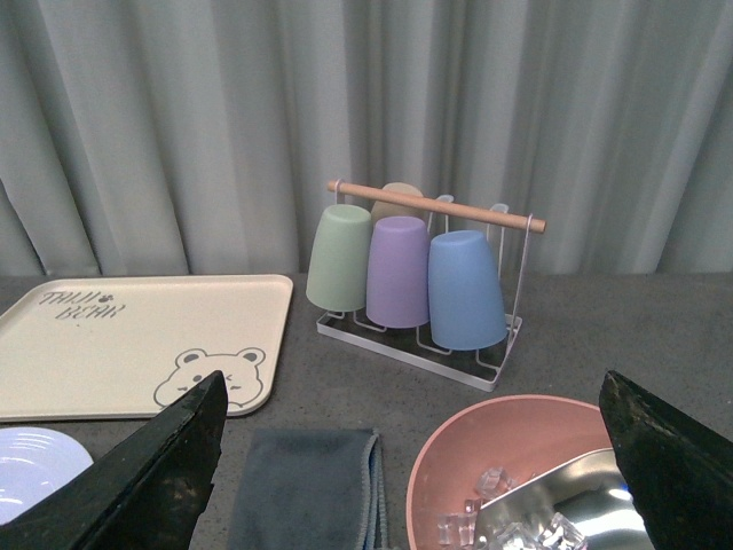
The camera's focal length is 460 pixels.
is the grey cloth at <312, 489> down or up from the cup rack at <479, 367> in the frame Down
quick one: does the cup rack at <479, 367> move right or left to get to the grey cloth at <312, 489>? Left
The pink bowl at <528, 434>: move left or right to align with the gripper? Left
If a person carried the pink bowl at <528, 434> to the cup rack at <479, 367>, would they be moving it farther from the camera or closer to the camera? Farther
